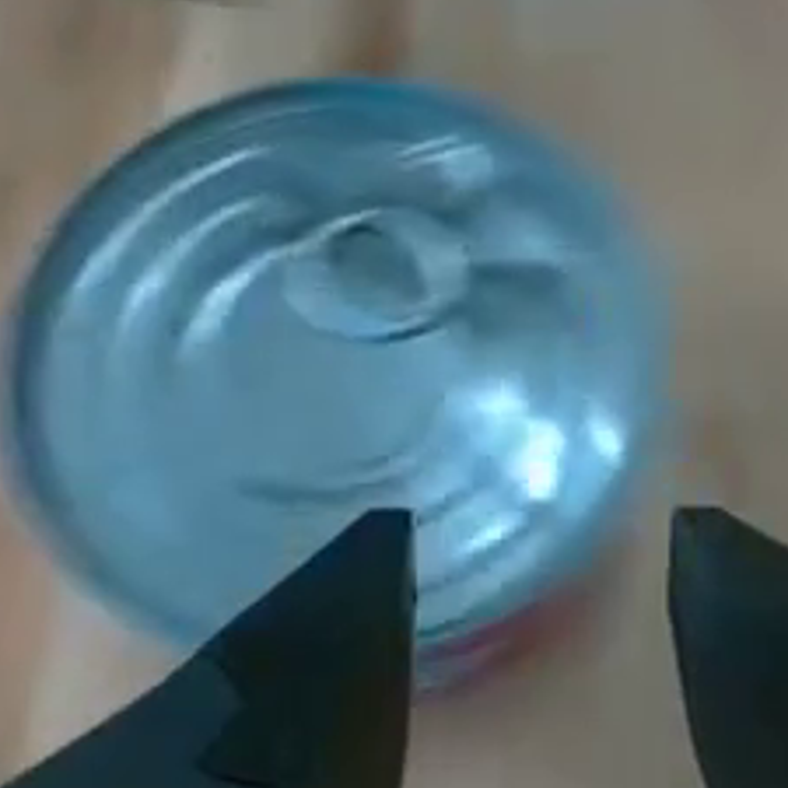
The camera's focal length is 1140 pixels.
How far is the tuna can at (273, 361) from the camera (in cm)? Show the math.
Actual size: about 8.5 cm
Edge pixels: (5, 319), (656, 421)
Size in the image = sqrt((656 - 5)^2 + (421 - 319)^2) = 659 px
Distance from the camera = focal length * actual size / size in the image = 1140 * 8.5 / 659 = 14.7 cm
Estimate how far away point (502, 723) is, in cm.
15.5
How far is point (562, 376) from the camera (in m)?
0.143
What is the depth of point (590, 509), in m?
0.135
